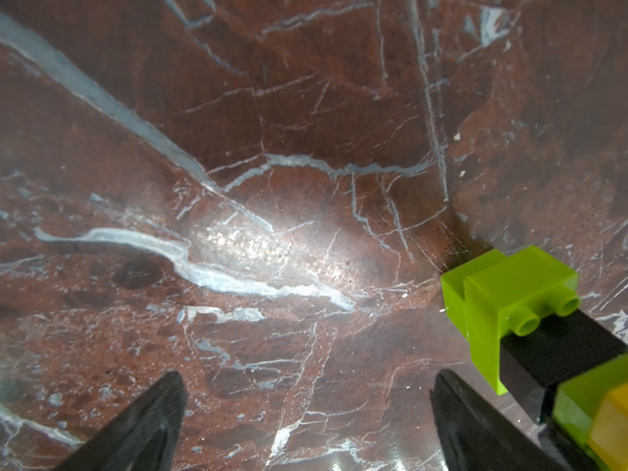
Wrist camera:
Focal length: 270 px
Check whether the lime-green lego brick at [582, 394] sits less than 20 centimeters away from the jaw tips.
Yes
